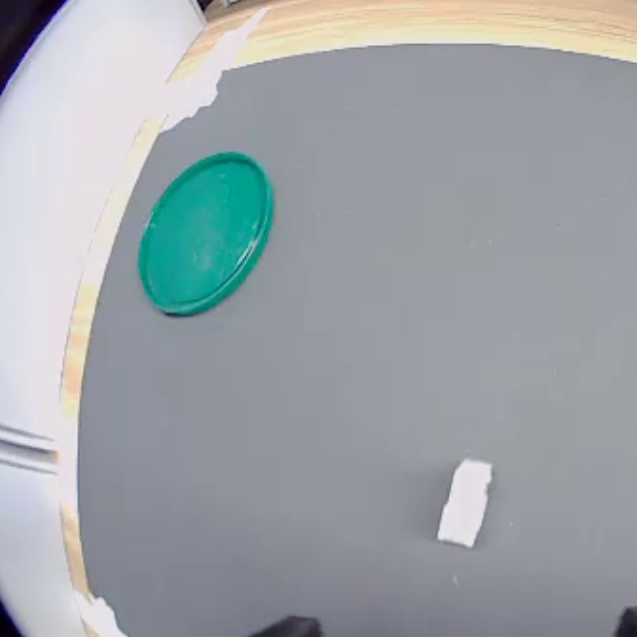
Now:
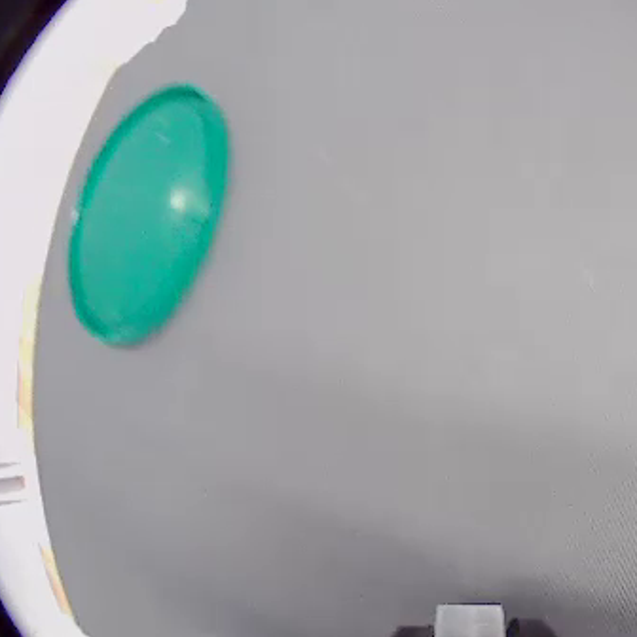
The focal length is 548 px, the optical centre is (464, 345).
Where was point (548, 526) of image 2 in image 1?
[459, 379]
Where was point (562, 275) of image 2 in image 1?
[455, 245]
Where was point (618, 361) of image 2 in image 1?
[488, 284]
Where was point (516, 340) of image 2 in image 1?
[433, 279]
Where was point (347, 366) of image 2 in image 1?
[343, 303]
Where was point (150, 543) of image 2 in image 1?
[194, 454]
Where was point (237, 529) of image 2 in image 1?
[269, 418]
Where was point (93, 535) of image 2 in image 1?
[135, 472]
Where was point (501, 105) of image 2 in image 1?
[421, 163]
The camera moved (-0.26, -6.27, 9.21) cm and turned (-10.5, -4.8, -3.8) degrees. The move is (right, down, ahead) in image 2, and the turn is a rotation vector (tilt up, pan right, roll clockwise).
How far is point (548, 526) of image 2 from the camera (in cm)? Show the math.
In image 1: (459, 379)
Lens distortion: too large to triangulate
Depth ≈ 10.9 cm
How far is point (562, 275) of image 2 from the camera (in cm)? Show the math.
In image 1: (455, 245)
Lens distortion: small
Corrected for the turn = (455, 245) rotated by (10.5, 4.8, 3.8) degrees = (512, 137)
Disparity in y = 137 - 275 = -138 px
Pixels from centre = 137 - 345 = -208 px
Depth = (focal length * move down - pixels from centre * move ahead) / disparity = (548 * (-6.27) - (-208) * 9.21) / (-138) = (-3435.96 - (-1915.68)) / (-138) = -1520.28 / (-138) = 11.0 cm
